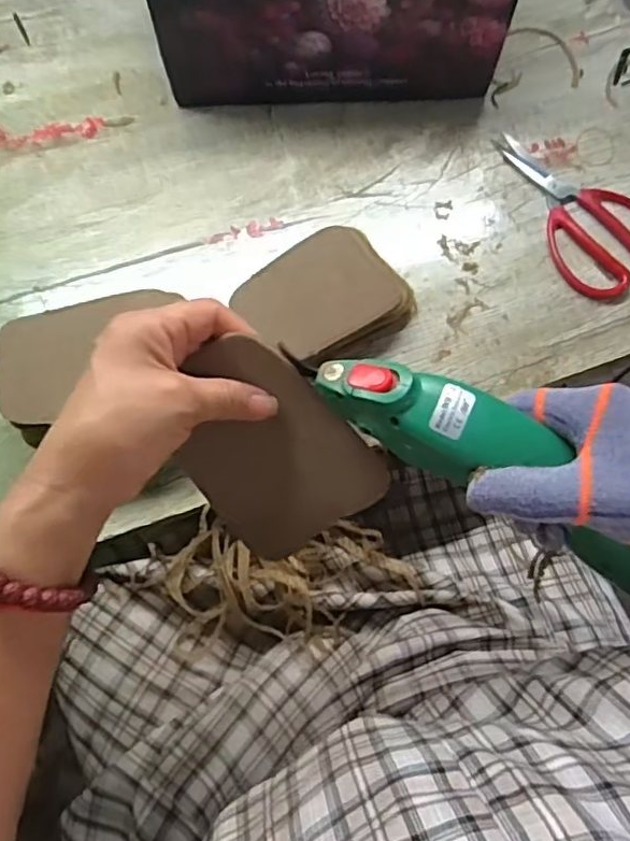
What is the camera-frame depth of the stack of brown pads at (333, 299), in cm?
51.9
